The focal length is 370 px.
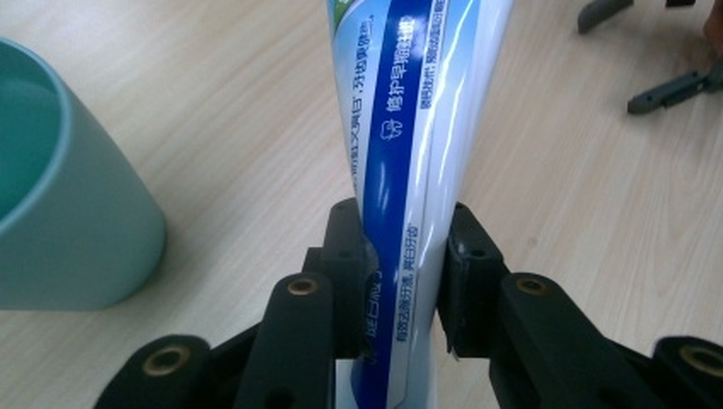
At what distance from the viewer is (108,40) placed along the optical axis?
9.71 inches

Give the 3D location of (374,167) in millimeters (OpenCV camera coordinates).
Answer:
(3, -8, 84)

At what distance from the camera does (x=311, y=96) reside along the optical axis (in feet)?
0.812

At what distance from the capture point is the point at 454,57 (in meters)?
0.079

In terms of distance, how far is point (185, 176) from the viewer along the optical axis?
0.215 meters

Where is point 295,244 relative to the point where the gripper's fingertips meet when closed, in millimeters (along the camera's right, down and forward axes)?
(-47, 15, 95)

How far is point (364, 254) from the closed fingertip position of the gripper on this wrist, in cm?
3.5

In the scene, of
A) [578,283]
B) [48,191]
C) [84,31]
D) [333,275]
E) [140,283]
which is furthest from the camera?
[84,31]

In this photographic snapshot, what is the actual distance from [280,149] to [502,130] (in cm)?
15.2

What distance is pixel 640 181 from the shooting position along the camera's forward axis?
25.8cm

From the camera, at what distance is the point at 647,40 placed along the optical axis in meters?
0.315

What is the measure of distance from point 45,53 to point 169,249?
6.40 inches

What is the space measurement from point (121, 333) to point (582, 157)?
300mm

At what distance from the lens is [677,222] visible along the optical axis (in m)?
0.249

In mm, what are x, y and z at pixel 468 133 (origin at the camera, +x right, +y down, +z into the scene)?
(24, -16, 83)

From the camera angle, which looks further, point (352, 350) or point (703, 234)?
point (703, 234)

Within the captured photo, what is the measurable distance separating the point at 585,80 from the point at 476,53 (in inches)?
10.39

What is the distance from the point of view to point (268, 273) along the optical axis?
0.200 m

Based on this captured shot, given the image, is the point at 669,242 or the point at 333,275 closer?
the point at 333,275

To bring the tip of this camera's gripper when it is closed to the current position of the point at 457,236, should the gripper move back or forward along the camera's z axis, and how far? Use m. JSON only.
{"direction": "back", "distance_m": 0.027}

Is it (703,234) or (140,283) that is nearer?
(140,283)

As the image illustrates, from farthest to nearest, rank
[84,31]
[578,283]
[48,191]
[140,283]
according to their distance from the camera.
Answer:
[84,31] → [578,283] → [140,283] → [48,191]

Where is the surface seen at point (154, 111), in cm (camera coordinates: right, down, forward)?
(-12.9, -5.8, 22.9)

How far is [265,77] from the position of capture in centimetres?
24.9

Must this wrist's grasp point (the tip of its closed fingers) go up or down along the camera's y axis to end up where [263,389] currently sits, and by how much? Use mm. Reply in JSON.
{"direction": "down", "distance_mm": 17}

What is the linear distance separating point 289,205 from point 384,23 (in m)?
0.150

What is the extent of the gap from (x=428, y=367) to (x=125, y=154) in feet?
0.693
